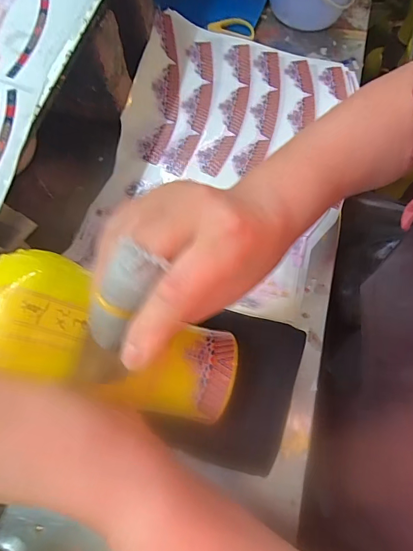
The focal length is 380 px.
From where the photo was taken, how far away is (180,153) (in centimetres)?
45.7

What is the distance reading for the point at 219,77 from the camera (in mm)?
499

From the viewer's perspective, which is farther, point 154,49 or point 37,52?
point 154,49

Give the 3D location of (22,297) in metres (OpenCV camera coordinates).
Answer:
(-0.095, 0.011, 0.222)

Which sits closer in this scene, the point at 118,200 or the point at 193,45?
the point at 118,200

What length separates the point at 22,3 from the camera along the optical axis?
0.367 m

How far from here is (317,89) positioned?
0.487 meters

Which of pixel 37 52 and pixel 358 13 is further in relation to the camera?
pixel 358 13

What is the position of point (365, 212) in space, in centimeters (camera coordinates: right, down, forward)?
(21.6, -8.5, 47.2)

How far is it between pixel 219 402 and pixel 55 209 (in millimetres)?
305

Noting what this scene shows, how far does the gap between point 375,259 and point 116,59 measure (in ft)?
1.184

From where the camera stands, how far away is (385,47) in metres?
0.971

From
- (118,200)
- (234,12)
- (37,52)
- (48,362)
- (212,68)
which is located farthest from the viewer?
(234,12)

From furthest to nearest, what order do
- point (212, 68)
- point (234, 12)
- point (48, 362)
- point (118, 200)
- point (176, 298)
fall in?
point (234, 12) → point (212, 68) → point (118, 200) → point (48, 362) → point (176, 298)

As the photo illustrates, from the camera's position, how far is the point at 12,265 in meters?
0.246

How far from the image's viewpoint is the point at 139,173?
0.449 metres

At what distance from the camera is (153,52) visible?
18.61 inches

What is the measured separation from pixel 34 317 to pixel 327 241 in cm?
28.8

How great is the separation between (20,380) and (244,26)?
1.718 feet

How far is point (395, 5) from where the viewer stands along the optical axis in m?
1.027

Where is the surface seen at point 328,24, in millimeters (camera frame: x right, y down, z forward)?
(183, -371, 521)

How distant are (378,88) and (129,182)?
279 mm

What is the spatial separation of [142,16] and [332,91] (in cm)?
24.9
